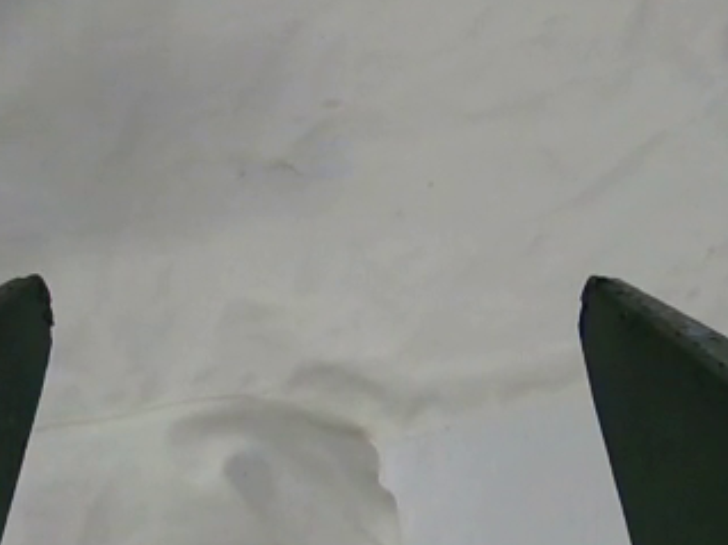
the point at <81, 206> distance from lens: 10 inches.
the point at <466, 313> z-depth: 12 inches.
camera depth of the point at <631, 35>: 11 inches.
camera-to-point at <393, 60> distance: 10 inches.
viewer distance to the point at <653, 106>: 12 inches.
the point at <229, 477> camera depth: 12 inches.
